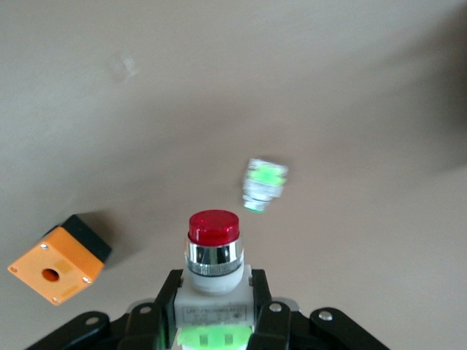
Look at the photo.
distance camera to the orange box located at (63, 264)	340 mm
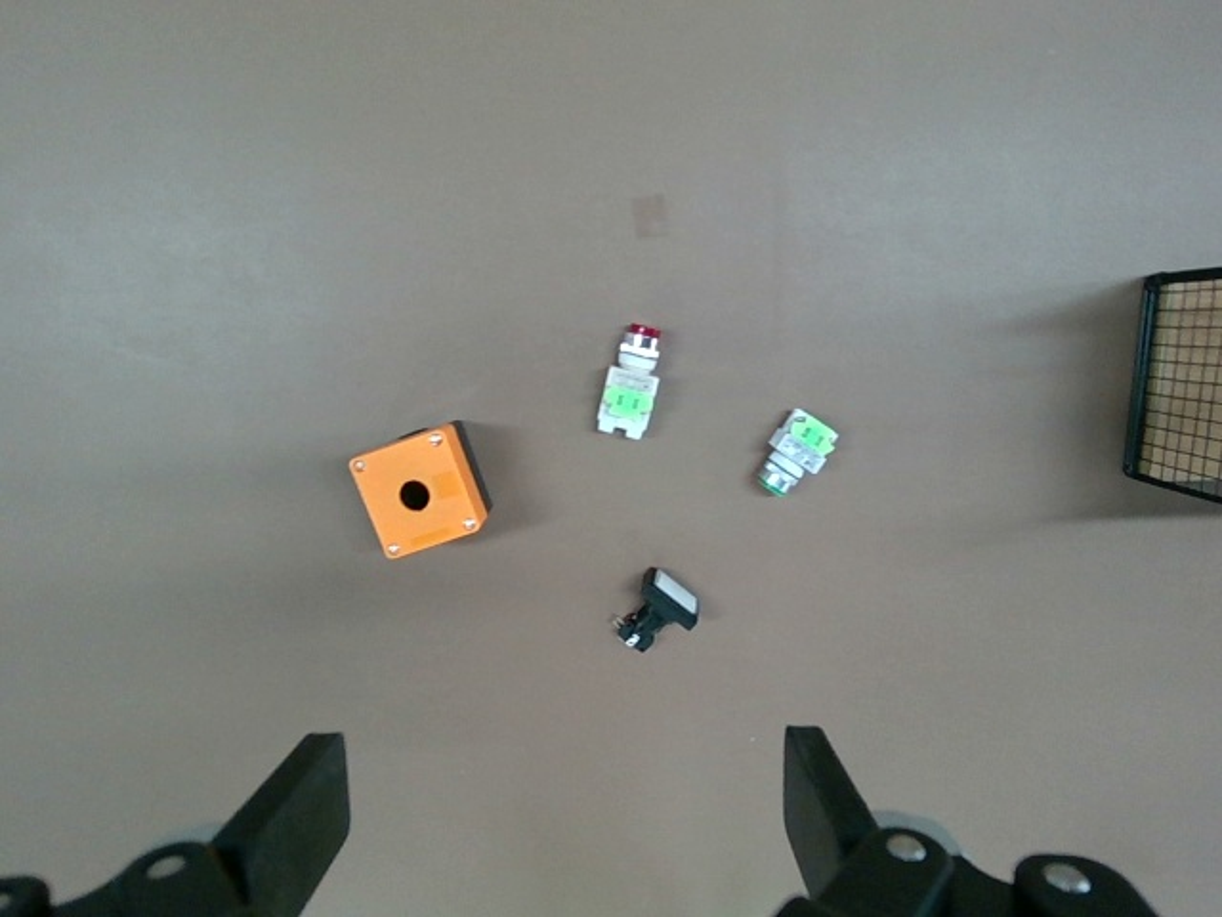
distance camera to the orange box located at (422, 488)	532 mm
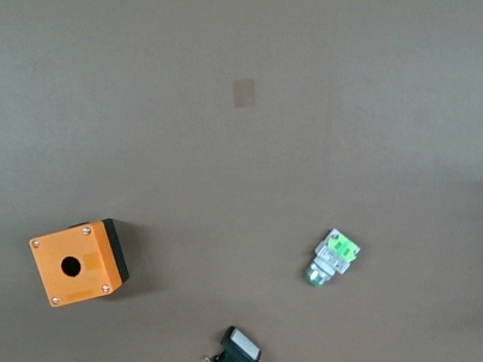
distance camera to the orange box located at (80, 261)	487 mm
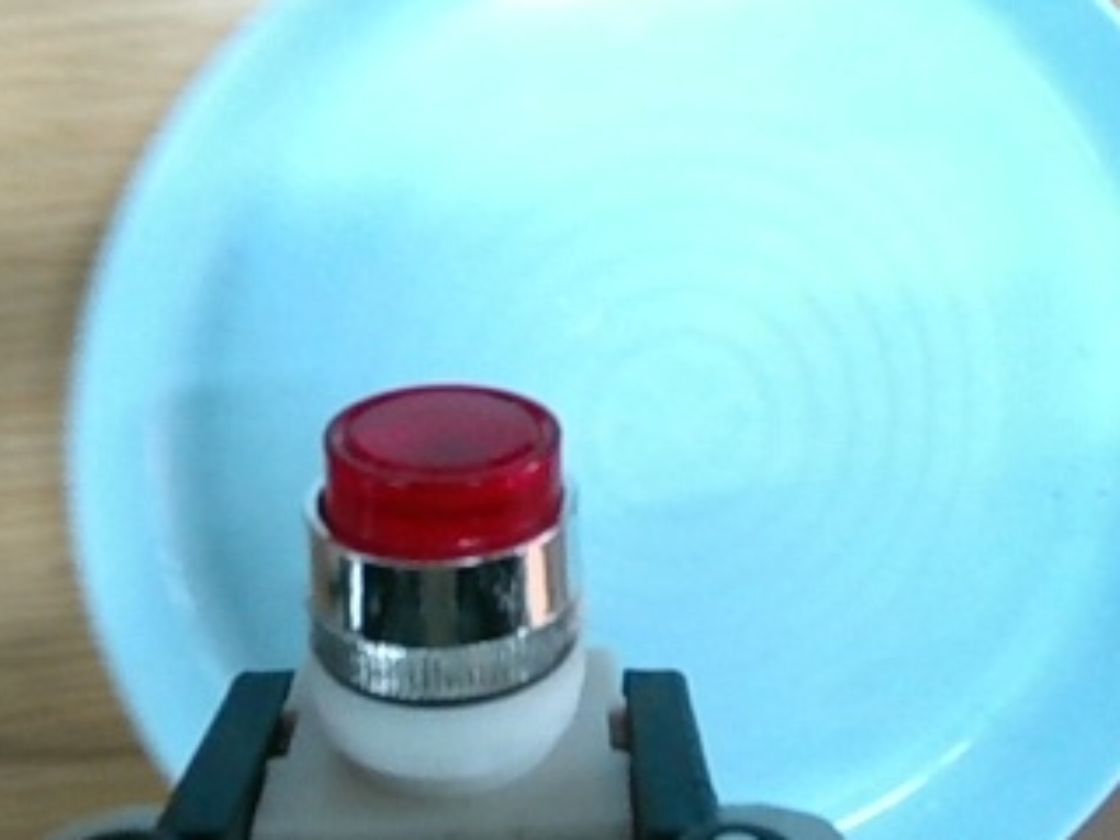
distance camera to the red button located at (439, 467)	126 mm
